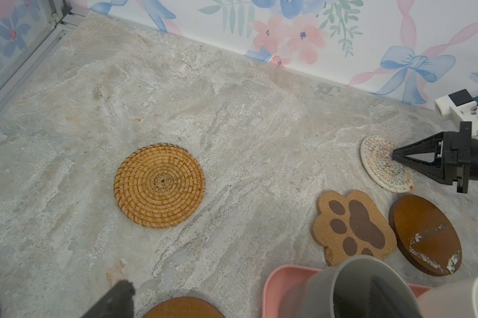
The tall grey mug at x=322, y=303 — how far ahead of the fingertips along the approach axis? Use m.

0.064 m

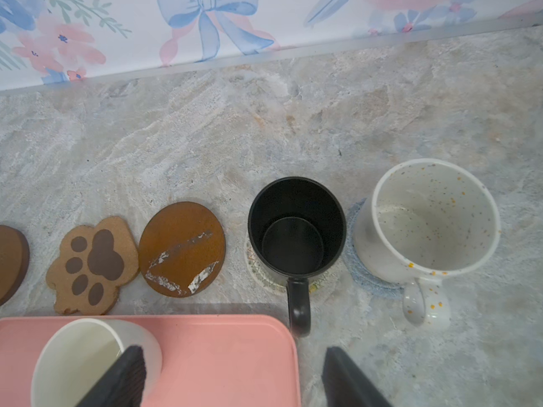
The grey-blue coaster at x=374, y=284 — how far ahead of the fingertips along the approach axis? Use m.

0.173 m

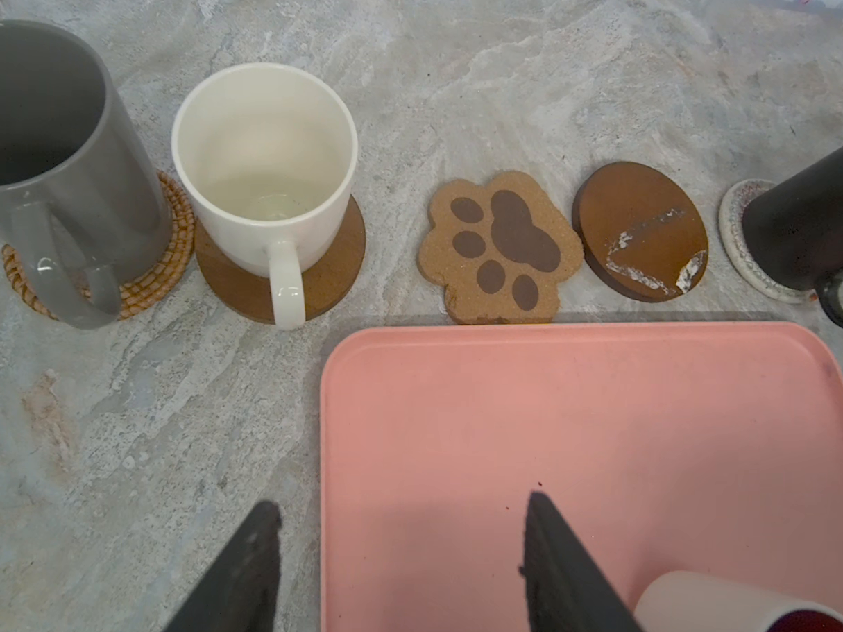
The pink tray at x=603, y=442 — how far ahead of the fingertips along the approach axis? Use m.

0.150 m

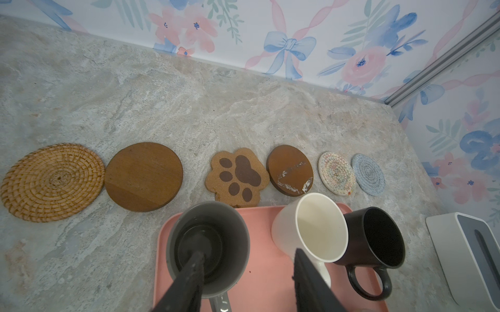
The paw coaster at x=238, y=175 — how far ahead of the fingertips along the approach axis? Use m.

0.215 m

